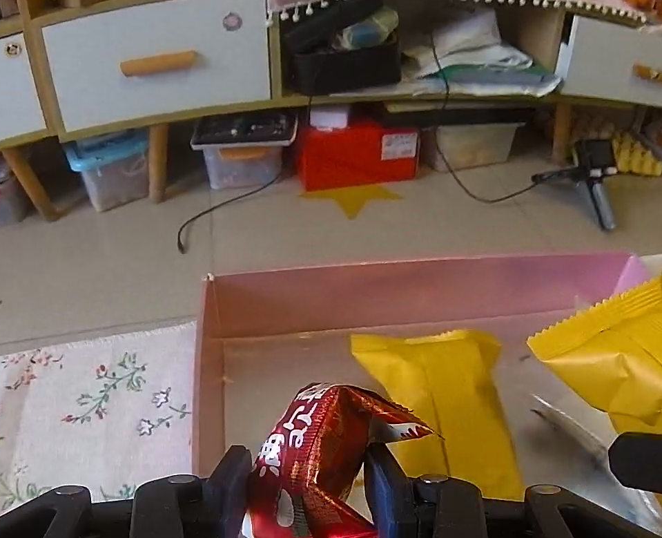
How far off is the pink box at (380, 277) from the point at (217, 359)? Around 3.6 inches.
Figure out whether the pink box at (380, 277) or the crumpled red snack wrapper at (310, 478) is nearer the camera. The crumpled red snack wrapper.
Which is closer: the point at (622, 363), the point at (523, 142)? The point at (622, 363).
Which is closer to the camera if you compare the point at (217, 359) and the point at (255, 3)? The point at (217, 359).
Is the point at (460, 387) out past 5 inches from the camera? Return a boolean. True
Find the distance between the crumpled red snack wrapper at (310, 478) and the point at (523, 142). Around 46.5 inches.
